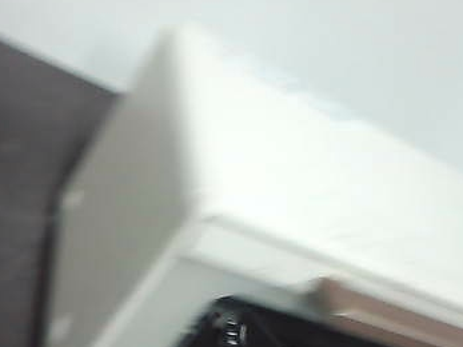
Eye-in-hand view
| left or right from the gripper to the handle at (403, 324) | Right |
| end effector approach distance the handle at (403, 324) | 15.8cm |
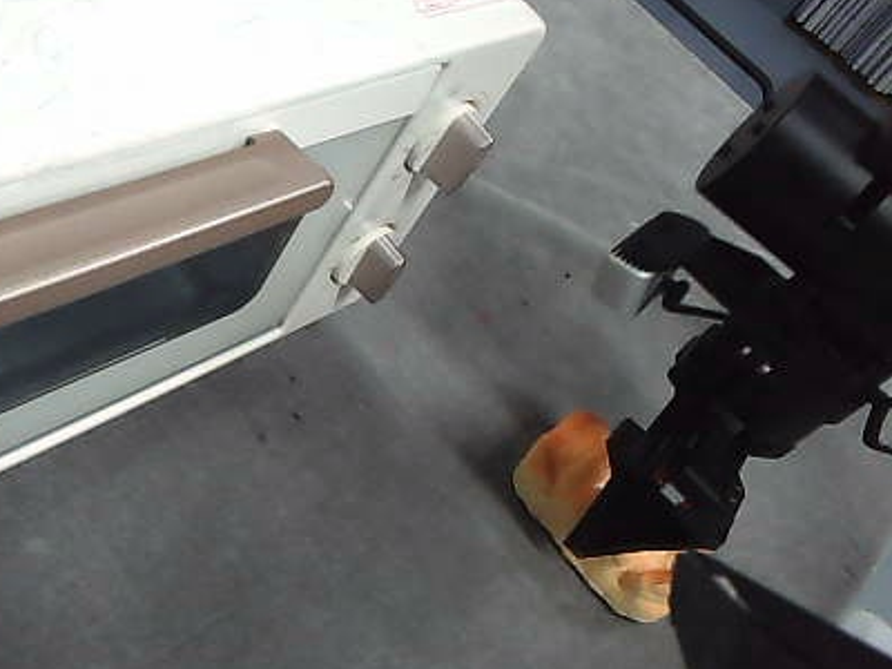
| left or right from the gripper to the bread at (560, 471) | Right |
| end effector approach distance the bread at (560, 471) | 34.0cm |
